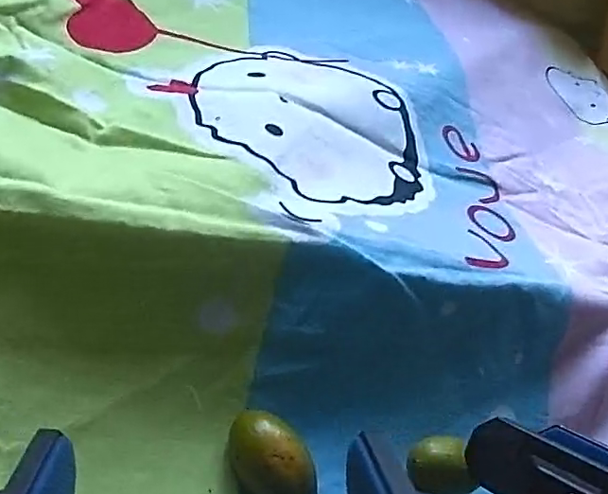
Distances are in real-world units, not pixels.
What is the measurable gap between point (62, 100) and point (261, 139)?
0.064m

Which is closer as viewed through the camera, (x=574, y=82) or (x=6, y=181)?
(x=6, y=181)

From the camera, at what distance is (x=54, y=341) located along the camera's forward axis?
13.0 cm

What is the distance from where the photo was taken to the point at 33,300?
0.418 feet

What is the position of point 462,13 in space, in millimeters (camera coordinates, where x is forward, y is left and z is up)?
(371, -114, 162)

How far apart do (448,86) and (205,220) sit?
0.612ft

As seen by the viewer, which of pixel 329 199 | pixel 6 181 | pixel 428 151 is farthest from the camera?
pixel 428 151

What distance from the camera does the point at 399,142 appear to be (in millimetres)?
237

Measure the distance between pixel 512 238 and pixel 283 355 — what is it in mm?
119

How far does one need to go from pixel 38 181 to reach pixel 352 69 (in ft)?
0.543

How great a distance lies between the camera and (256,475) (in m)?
0.135

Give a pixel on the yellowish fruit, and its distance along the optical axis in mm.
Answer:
[271, 464], 134 mm

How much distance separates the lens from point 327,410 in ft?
0.530

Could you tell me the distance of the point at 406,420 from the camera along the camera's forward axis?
17.4cm

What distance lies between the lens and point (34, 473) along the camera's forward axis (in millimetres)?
90

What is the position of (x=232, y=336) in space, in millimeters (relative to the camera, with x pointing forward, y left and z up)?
(151, 19, -24)

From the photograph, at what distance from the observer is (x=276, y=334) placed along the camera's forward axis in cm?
15.6

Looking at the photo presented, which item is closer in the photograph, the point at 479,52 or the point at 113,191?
the point at 113,191
